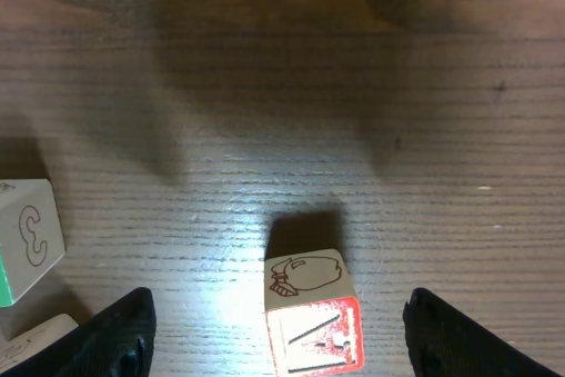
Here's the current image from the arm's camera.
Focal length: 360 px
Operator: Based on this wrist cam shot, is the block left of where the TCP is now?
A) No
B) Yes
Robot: A
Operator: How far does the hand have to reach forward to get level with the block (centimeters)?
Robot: 0.7 centimeters
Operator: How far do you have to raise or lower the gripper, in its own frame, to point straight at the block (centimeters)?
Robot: 1.5 centimeters down
